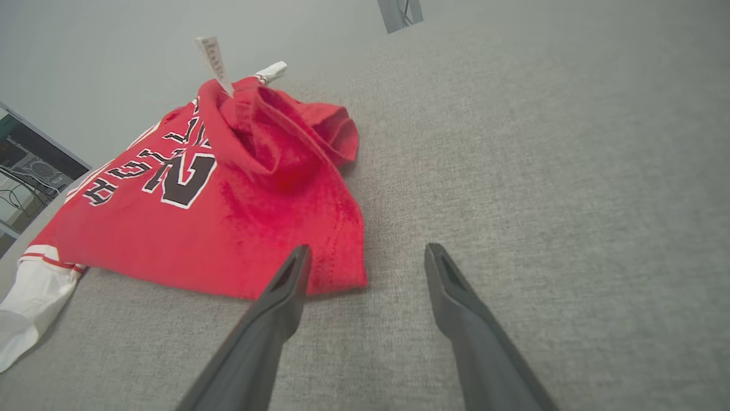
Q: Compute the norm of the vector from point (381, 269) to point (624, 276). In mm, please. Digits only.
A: 79
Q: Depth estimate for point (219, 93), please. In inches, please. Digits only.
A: 6.6
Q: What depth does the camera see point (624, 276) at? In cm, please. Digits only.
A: 8.2
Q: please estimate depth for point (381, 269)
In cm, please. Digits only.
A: 11.6
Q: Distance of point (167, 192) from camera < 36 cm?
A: yes
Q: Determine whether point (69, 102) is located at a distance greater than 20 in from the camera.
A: yes
